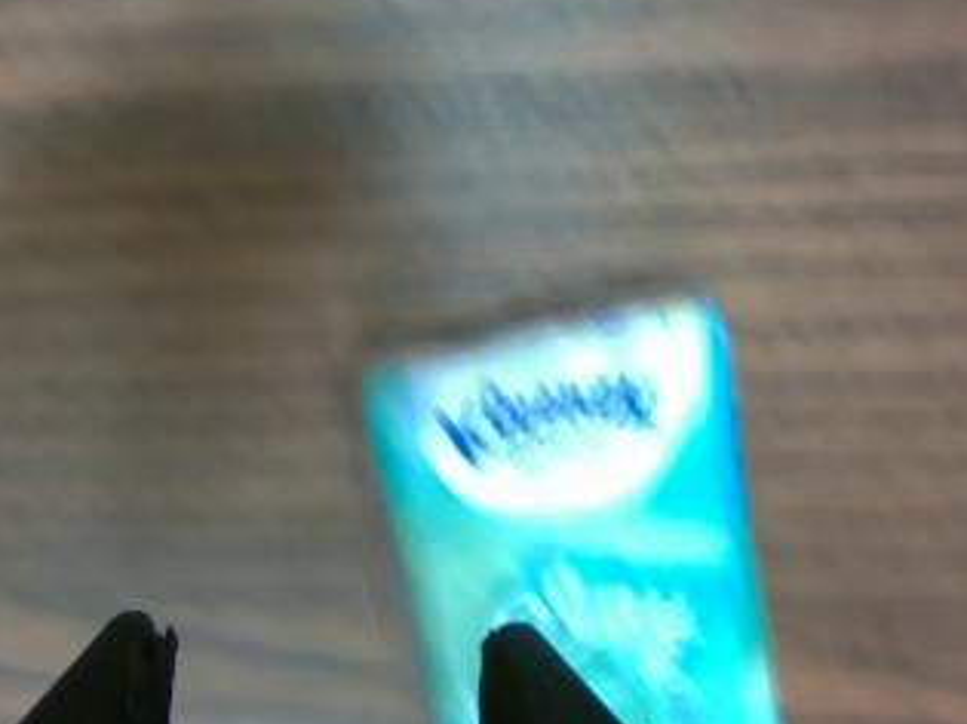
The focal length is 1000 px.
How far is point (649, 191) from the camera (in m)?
0.161
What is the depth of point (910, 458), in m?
0.167
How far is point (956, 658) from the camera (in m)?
0.171
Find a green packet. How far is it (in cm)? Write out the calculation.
Position in the image: (557, 431)
Edges: (411, 592), (751, 541)
Apparent size = sqrt((751 - 411)^2 + (592 - 541)^2) = 344 px
Actual size ≈ 5.7 cm
Depth = focal length * actual size / apparent size = 1000 * 5.7 / 344 = 16.6 cm
